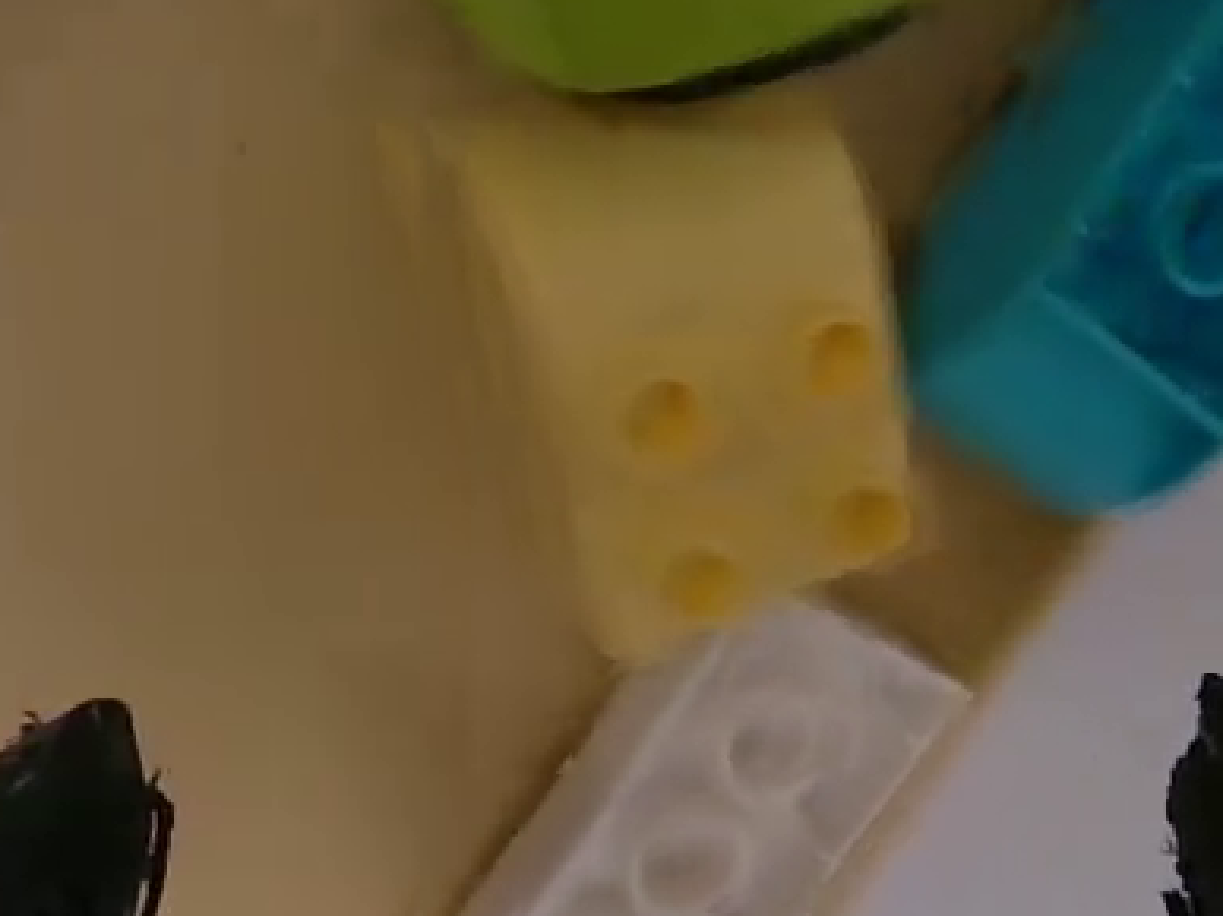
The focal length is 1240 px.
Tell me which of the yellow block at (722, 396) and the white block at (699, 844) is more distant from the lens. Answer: I'd go with the white block.
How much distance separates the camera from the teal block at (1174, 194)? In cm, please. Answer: Somewhere near 11.5 cm.
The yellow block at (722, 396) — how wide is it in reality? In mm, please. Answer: Best guess: 34 mm.
